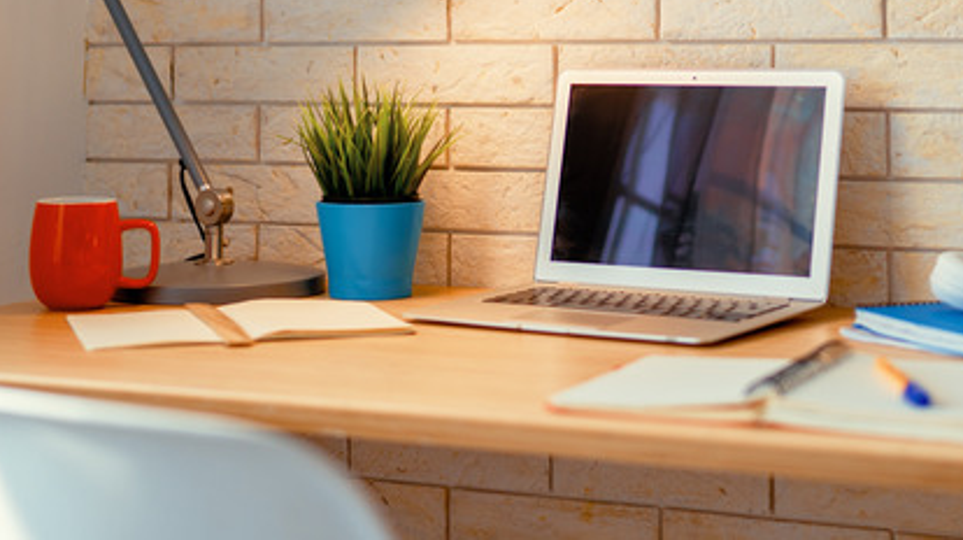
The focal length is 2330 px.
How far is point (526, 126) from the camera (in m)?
2.438
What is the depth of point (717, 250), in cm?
226.6
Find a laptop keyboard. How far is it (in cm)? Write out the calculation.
Position in the image: (643, 303)
Endpoints: (491, 296), (780, 308)
Apparent span = √((780 − 491)² + (308 − 296)²) = 289 px
True span ≈ 27.2 cm
Depth = focal length × true span ÷ apparent span = 2330 × 27.2 ÷ 289 = 219.3 cm
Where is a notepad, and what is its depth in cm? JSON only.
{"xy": [815, 399], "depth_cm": 177.0}
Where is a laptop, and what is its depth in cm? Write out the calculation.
Position in the image: (678, 210)
Endpoints: (408, 317), (840, 126)
Apparent span = √((840 − 408)² + (317 − 126)²) = 472 px
True span ≈ 46.2 cm
Depth = focal length × true span ÷ apparent span = 2330 × 46.2 ÷ 472 = 228.1 cm
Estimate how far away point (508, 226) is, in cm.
243.9
